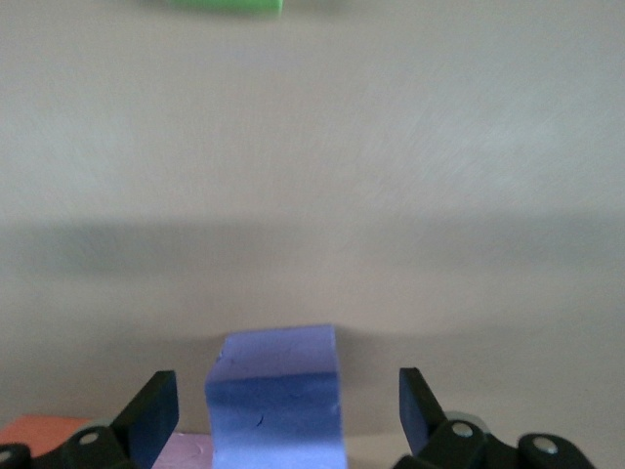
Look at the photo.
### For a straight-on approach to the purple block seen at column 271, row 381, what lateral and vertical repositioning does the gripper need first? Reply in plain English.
The sideways and vertical offset from the gripper's axis to the purple block seen at column 271, row 381 is 0.3 in to the left and 0.0 in down.

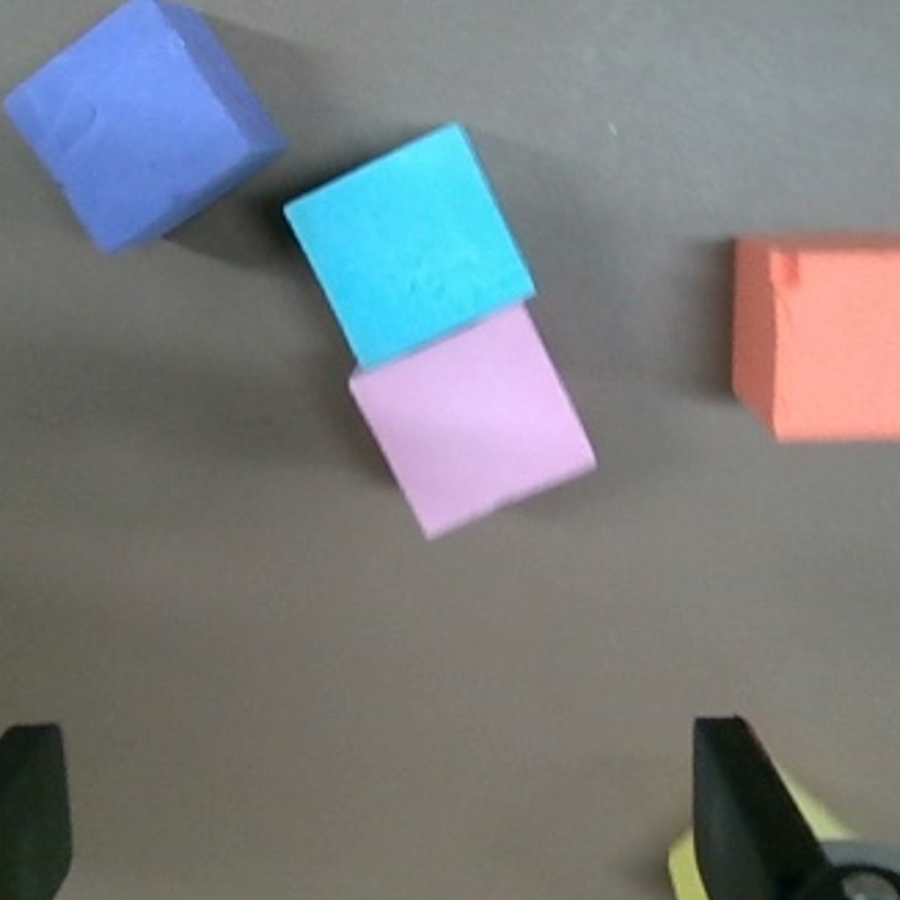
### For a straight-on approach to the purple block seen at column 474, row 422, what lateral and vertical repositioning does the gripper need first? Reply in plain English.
The sideways and vertical offset from the gripper's axis to the purple block seen at column 474, row 422 is 0.8 in to the right and 0.5 in up.

